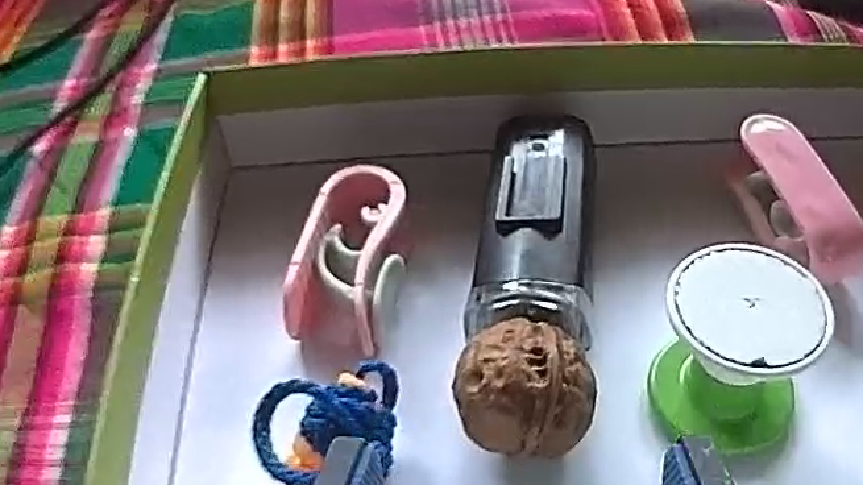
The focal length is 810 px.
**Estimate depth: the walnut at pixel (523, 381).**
5.9 in

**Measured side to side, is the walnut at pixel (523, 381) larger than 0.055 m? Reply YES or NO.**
NO

